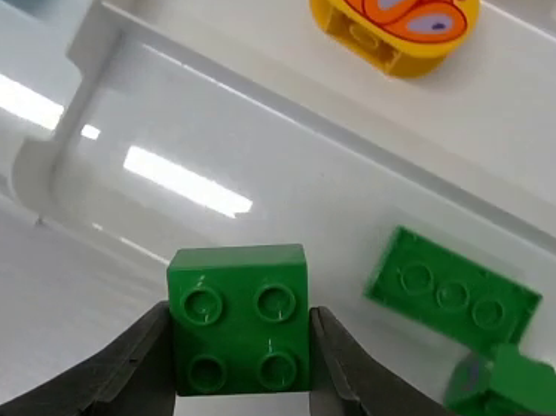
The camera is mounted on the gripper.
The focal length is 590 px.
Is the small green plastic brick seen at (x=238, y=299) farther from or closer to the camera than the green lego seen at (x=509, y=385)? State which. closer
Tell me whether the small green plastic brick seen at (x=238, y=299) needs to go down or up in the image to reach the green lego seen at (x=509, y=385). down
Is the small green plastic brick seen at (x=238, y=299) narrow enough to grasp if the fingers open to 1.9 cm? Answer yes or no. no
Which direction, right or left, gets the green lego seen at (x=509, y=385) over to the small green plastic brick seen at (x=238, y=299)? left
